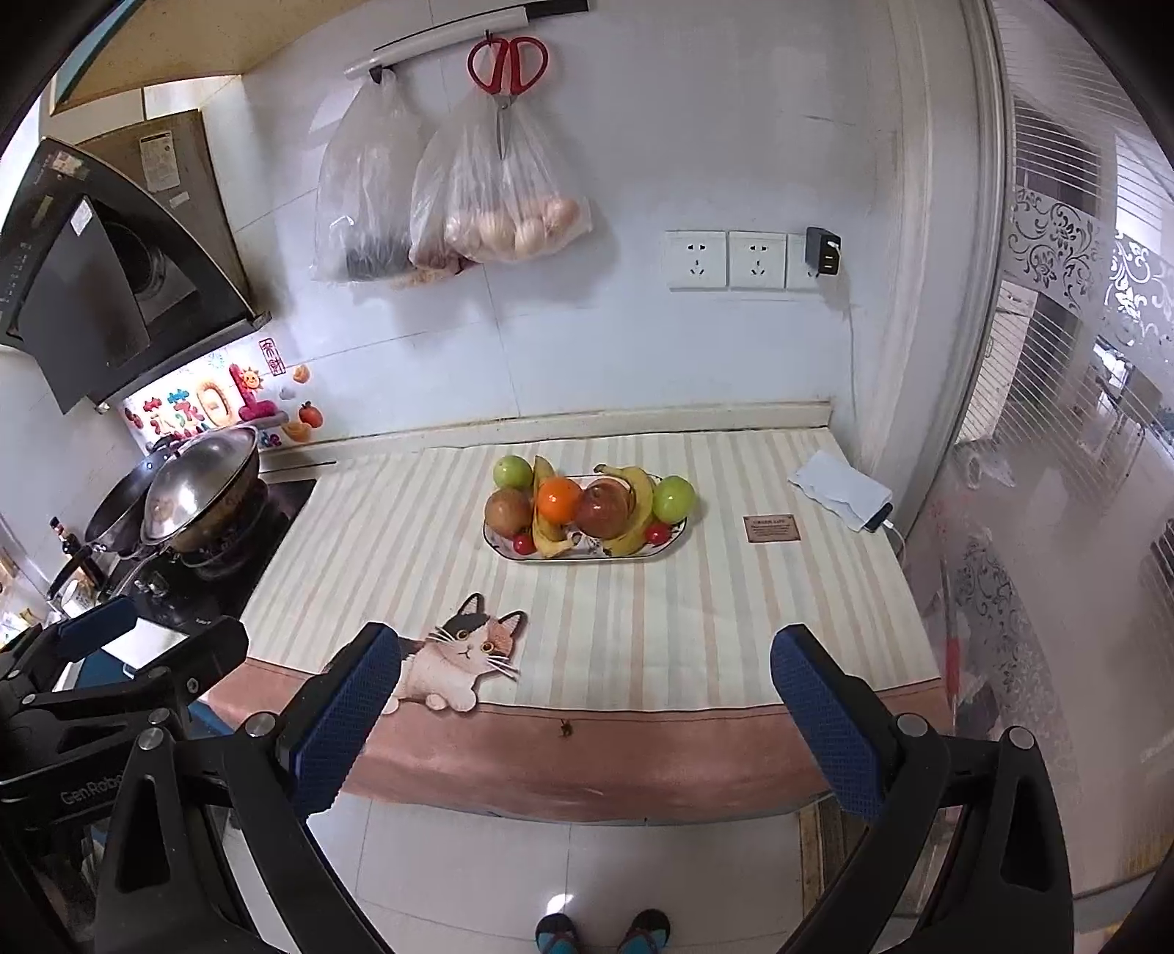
Query: From this view, does the brown fruit located at (x=507, y=508) appear narrower than 0.1 meters? Yes or no?
Result: yes
Query: The oval plate located at (x=588, y=551) is where the small brown card located at (x=776, y=528) has to end up. Which way does it move, left or right?
Result: left
Query: When the white cloth located at (x=825, y=478) is moved to the oval plate located at (x=588, y=551), does it go right or left in the photo?
Result: left
Query: To get to the small brown card located at (x=776, y=528) in this view, which way must the brown fruit located at (x=507, y=508) slide, left or right?
Result: right
